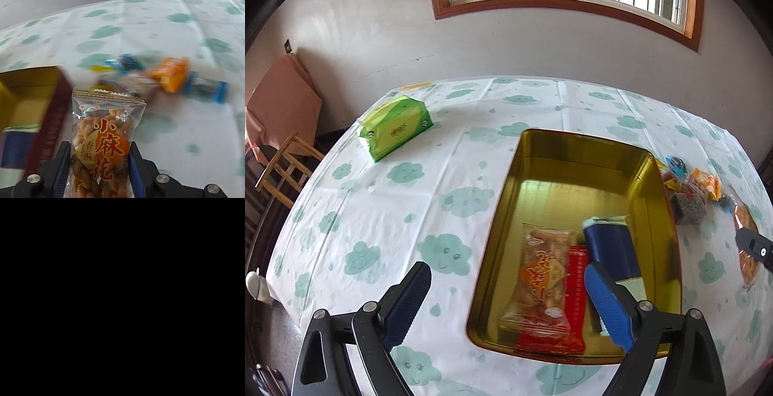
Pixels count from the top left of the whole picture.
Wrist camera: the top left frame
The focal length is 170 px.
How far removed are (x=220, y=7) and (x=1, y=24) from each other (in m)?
1.634

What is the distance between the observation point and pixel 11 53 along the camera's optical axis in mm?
406

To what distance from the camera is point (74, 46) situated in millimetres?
353

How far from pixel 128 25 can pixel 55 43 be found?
0.586ft

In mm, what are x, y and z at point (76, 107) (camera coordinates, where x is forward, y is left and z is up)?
(126, 34, -7)

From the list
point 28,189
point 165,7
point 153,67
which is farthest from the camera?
point 165,7

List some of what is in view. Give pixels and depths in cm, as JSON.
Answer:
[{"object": "box", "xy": [16, 100], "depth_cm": 29.0}]

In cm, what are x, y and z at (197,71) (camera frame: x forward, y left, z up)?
(25.9, -12.2, 4.4)

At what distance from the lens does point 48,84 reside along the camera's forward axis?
0.944ft

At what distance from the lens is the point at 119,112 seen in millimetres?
129

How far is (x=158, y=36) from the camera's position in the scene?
325 millimetres

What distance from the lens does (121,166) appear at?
3.90 inches

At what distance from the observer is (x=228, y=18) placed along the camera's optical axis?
0.337 metres

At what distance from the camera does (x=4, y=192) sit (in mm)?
60

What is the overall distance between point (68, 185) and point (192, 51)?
0.287 metres

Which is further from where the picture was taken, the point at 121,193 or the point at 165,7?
the point at 165,7

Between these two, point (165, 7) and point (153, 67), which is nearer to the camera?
point (153, 67)

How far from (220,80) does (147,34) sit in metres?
0.173
